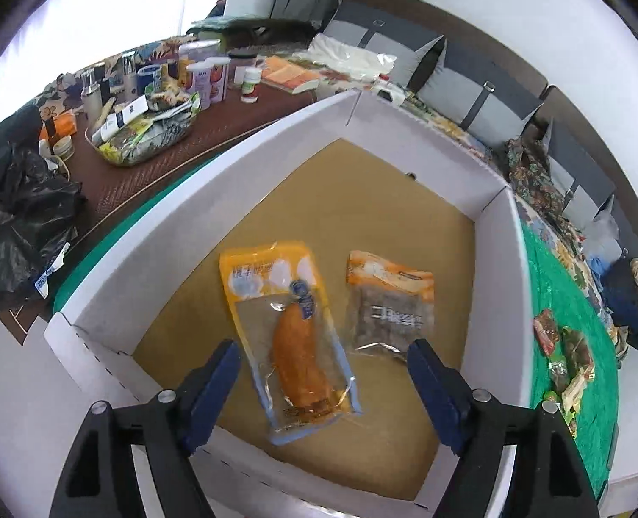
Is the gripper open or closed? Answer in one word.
Open
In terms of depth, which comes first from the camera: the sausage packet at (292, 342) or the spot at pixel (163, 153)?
sausage packet at (292, 342)
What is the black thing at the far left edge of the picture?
It is a black plastic bag.
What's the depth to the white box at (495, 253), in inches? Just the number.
11.9
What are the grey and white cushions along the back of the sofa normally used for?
Leaning back on comfortably
